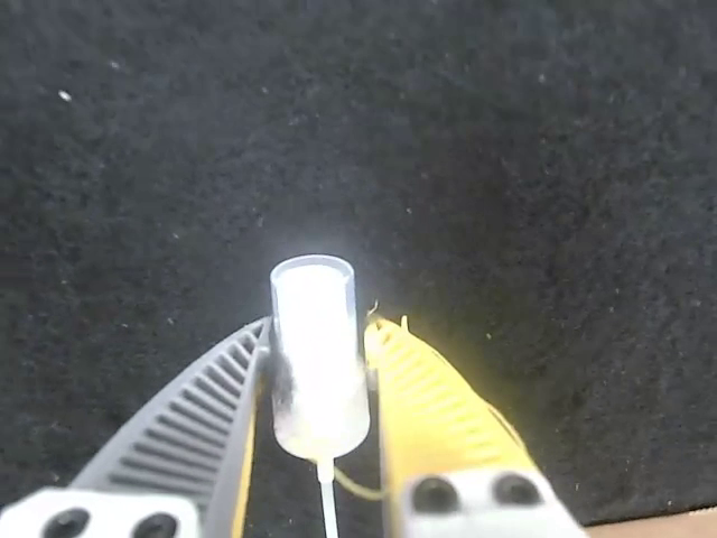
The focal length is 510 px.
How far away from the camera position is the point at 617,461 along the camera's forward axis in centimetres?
16.2

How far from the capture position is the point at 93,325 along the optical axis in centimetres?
12.2

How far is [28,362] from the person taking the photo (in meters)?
0.125

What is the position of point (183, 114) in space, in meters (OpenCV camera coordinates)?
(-0.033, -0.030, 0.103)

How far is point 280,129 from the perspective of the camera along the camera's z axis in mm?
106

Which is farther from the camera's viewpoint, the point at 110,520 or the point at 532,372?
the point at 532,372

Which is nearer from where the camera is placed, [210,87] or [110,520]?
[110,520]

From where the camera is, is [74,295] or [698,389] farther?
[698,389]

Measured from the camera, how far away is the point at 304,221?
115 mm

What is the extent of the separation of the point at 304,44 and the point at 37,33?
5.0 centimetres

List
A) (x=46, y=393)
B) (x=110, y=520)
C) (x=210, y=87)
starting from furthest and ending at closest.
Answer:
(x=46, y=393) > (x=210, y=87) > (x=110, y=520)

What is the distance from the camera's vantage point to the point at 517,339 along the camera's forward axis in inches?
5.47

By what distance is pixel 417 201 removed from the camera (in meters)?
0.116

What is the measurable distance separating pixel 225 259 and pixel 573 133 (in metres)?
0.083

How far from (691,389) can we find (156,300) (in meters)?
0.155

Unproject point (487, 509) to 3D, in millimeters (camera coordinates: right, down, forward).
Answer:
(21, 36, 75)

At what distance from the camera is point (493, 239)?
124 mm

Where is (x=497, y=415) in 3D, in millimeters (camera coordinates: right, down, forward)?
(43, 44, 145)

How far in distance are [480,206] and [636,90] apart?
41 millimetres

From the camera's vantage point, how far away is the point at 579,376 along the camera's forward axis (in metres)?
0.147

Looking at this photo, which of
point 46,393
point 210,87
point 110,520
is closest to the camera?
point 110,520

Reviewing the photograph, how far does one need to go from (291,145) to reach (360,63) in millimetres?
21
